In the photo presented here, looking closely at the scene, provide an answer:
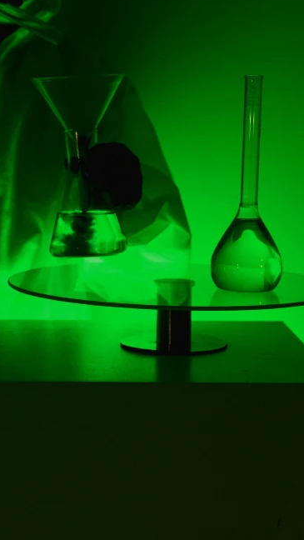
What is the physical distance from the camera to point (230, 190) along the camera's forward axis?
139 centimetres

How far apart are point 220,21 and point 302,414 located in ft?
2.45

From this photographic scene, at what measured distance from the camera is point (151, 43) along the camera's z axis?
136 centimetres

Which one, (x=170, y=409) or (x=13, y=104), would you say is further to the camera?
(x=13, y=104)

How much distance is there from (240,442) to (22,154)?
2.29ft

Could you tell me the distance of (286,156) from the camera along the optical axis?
138 cm

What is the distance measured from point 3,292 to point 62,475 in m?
0.53

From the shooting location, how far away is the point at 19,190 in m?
1.39

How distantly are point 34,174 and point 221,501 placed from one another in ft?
2.30

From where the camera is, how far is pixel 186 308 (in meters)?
0.89

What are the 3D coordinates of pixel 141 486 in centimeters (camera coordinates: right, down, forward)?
(-1, 26, 94)

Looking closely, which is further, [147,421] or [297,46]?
[297,46]

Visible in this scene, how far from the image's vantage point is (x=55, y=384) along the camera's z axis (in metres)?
0.94

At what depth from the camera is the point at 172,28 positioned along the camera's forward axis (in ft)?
4.45

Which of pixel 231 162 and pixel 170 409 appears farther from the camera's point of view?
pixel 231 162

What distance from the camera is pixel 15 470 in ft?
3.11

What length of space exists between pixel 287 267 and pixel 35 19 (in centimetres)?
63

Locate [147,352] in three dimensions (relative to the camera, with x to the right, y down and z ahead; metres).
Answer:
(-0.01, 0.12, 1.08)

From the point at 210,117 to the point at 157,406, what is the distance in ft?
2.07

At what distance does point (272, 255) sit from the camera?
3.34 feet

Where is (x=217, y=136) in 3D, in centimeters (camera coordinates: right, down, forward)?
(12, -24, 138)
